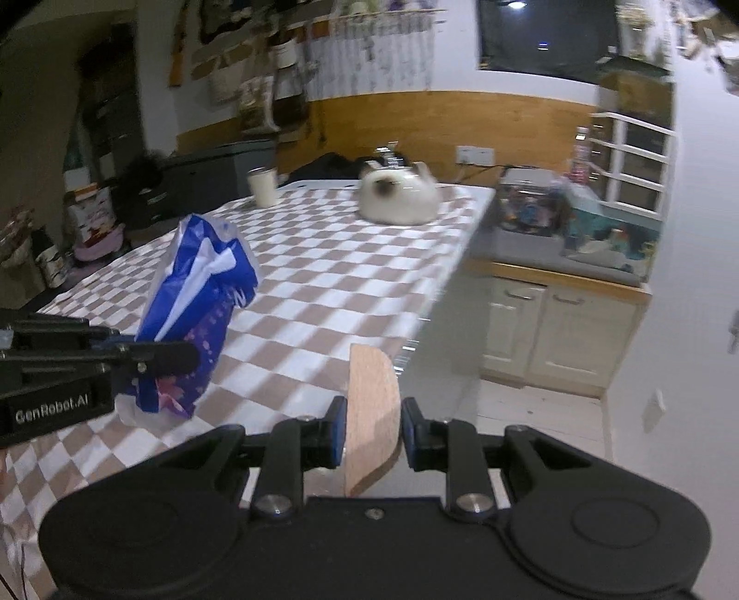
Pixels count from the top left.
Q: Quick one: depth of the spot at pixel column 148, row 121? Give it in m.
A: 1.736 meters
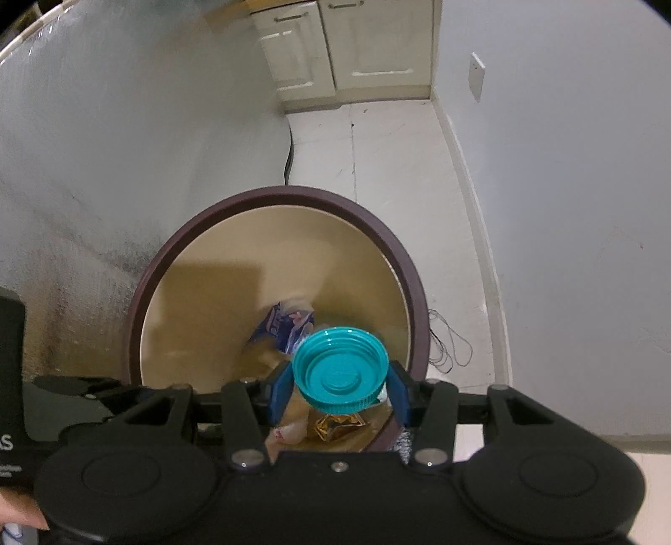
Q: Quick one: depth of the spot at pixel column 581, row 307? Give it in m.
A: 0.336 meters
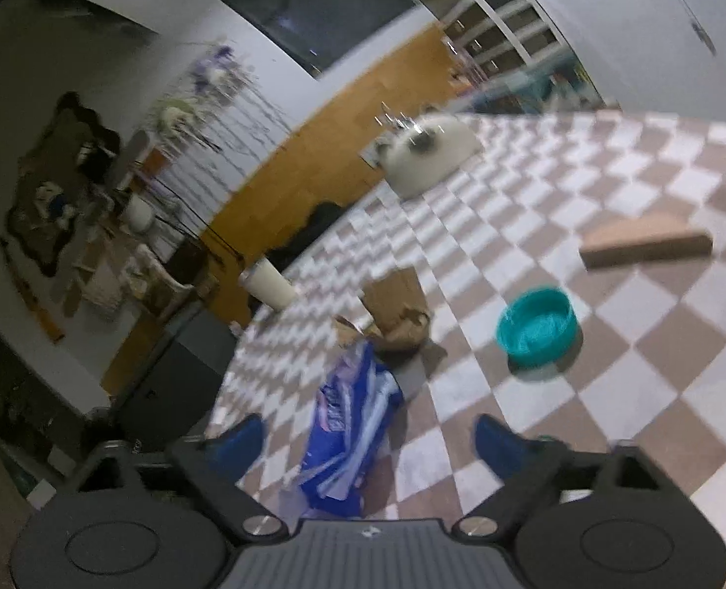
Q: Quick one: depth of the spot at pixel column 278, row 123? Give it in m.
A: 1.436 meters
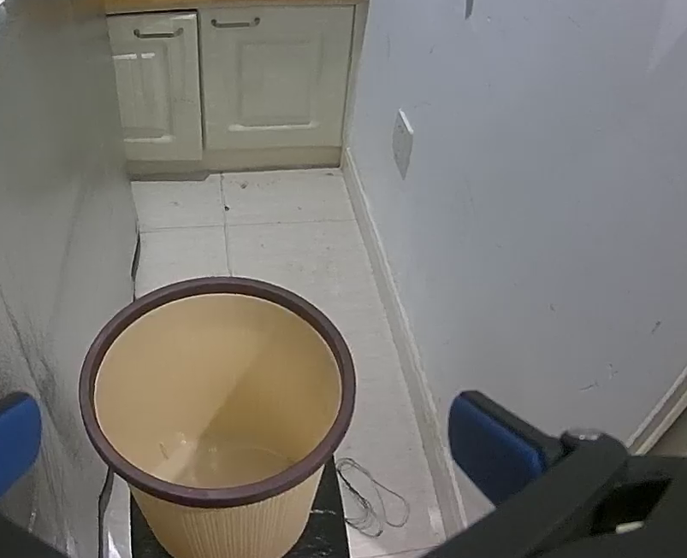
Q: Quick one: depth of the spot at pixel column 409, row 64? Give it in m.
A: 1.089 meters
